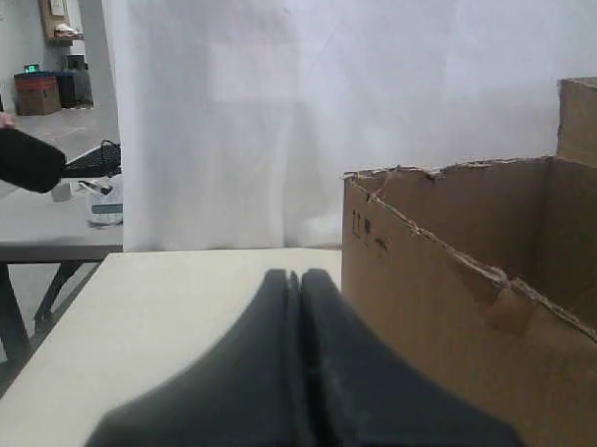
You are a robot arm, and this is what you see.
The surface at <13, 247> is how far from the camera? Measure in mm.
Maybe 763 millimeters.
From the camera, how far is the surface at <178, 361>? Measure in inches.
Around 19 inches.
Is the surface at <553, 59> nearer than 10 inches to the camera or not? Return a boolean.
False
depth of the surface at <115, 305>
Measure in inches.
Roughly 23 inches from the viewpoint.
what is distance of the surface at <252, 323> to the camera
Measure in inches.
The depth is 3 inches.
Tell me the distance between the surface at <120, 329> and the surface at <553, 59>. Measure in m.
approx 0.64 meters
